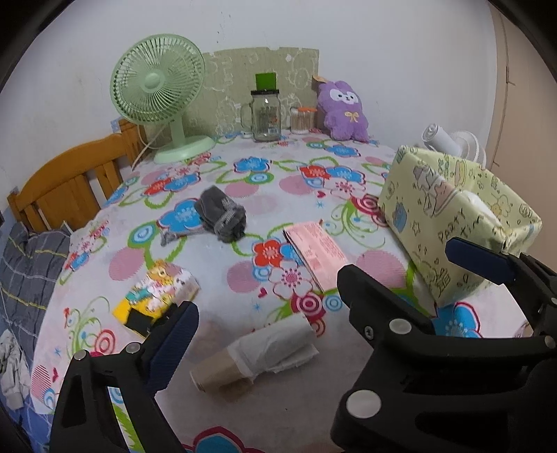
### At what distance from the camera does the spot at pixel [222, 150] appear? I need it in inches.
The camera is 18.7 in from the spot at pixel [222, 150].

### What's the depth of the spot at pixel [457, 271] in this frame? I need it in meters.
Roughly 0.131 m.

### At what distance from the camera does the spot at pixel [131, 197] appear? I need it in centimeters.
Its depth is about 33.4 cm.

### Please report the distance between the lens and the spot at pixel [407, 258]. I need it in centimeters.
I'd estimate 20.9 cm.

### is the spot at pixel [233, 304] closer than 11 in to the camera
yes

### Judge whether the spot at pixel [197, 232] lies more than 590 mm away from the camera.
no

